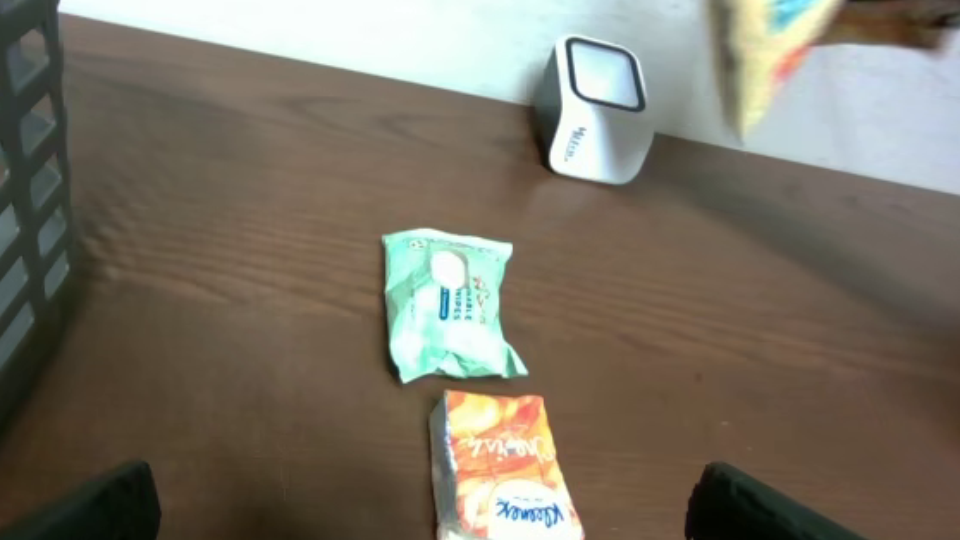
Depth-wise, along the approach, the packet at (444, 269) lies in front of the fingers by 22.0 centimetres.
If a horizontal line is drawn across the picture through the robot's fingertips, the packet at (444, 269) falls above it.
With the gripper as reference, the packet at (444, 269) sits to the right.
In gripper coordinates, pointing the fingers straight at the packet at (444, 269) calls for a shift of 1.4 centimetres to the right and 5.3 centimetres down.
